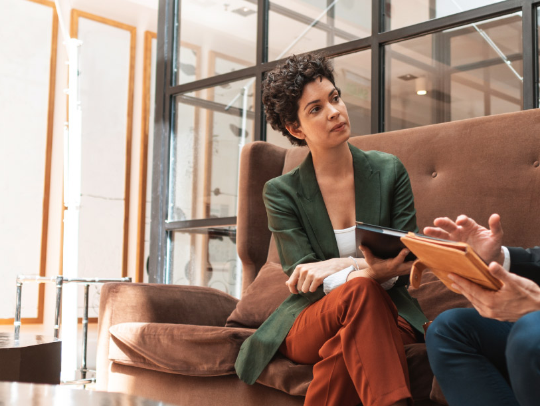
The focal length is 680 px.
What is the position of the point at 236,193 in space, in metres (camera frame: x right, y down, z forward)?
(-0.20, -0.06, 4.23)

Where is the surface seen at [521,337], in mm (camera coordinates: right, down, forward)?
(390, 208, 1024)

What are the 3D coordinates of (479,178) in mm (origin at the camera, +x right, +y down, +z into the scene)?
(651, -75, 2059)

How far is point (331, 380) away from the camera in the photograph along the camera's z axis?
4.80ft

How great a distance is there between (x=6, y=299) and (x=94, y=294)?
66 centimetres

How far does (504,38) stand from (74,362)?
2.88 meters

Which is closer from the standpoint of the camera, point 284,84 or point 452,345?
point 452,345

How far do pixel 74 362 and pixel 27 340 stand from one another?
2.40 m

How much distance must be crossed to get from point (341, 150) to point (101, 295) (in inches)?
37.9

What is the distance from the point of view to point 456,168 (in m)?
2.13

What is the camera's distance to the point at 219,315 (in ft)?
7.91

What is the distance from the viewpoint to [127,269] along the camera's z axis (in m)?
5.96

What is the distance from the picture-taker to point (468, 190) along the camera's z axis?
208cm

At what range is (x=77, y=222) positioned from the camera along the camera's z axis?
3874 mm

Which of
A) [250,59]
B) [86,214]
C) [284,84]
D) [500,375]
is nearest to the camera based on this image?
[500,375]

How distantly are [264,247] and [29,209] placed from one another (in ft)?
11.2

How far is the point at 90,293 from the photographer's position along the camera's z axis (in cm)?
566

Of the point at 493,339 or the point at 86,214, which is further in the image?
the point at 86,214

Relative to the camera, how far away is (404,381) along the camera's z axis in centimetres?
137

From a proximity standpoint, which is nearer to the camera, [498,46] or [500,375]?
[500,375]

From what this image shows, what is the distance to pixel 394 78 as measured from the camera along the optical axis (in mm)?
3251

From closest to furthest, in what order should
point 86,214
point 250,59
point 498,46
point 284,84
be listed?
point 284,84 → point 498,46 → point 250,59 → point 86,214

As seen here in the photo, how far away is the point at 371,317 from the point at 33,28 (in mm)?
4906
